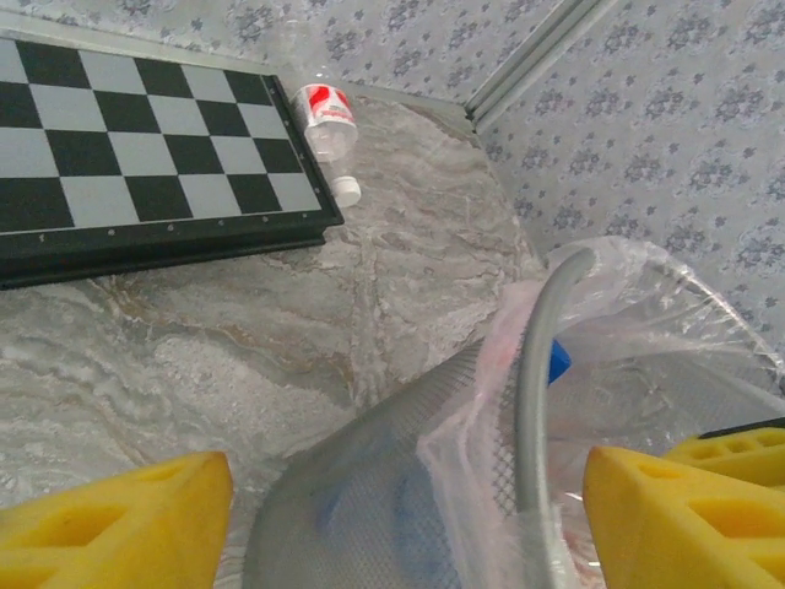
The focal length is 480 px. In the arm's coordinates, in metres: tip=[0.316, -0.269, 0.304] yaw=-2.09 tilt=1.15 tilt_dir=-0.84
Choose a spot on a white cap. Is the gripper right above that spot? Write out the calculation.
White cap: at (347, 193)
Going straight down, the gripper lands at: (132, 571)
Gap right in the image: about 0.094 m
Gap up in the image: about 0.331 m
Image right, in the arm's axes = (cos(yaw), sin(yaw)) = (cos(-2.09), sin(-2.09)) = (-0.496, -0.868)
Image up, in the arm's axes = (-sin(yaw), cos(yaw)) = (0.868, -0.496)
Move = gap right * image right + gap up * image up = 0.094 * (-0.496, -0.868) + 0.331 * (0.868, -0.496) = (0.241, -0.246) m
New position = tip + move = (0.316, -0.269) + (0.241, -0.246) = (0.557, -0.515) m
Length of the move = sqrt(0.241^2 + (-0.246)^2) = 0.344 m
Lined up (within 0.02 m)? 0.344 >= 0.02, so no
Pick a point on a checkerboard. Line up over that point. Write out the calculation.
Checkerboard: at (129, 152)
Going straight down, the gripper lands at: (132, 571)
Gap right in the image: about -0.090 m
Gap up in the image: about 0.268 m
Image right, in the arm's axes = (cos(yaw), sin(yaw)) = (cos(-2.09), sin(-2.09)) = (-0.496, -0.868)
Image up, in the arm's axes = (-sin(yaw), cos(yaw)) = (0.868, -0.496)
Move = gap right * image right + gap up * image up = -0.090 * (-0.496, -0.868) + 0.268 * (0.868, -0.496) = (0.277, -0.055) m
New position = tip + move = (0.316, -0.269) + (0.277, -0.055) = (0.593, -0.324) m
Length of the move = sqrt(0.277^2 + (-0.055)^2) = 0.282 m
Lined up before the move (within 0.02 m)? 0.282 >= 0.02, so no
